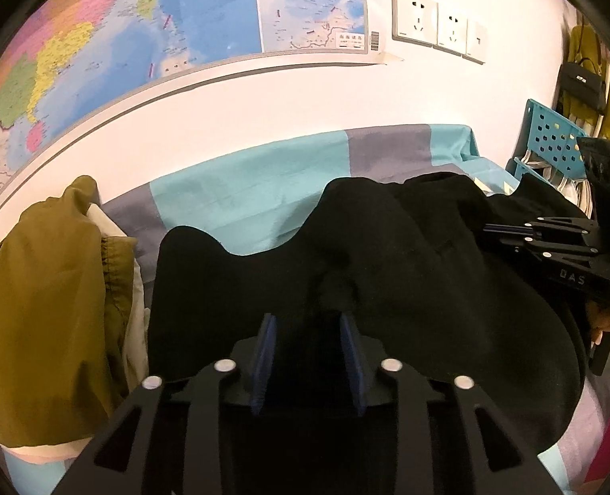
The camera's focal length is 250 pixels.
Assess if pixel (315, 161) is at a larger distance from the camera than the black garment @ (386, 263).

yes

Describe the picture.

A gripper reaches towards a black piece of clothing on a bed, with an olive garment to the left, a map on the wall behind and another gripper at the right.

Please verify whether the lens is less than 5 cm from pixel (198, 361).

no

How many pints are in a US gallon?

There are 8 pints in a US gallon.

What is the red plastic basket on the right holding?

The basket is blue, not red.

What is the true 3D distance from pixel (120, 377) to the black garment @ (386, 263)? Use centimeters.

Somewhere around 18.2 cm.

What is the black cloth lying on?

The black cloth is lying on a blue and grey patterned bed sheet.

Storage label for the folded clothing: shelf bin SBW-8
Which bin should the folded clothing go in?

The folded clothing should go in bin SBW-8.

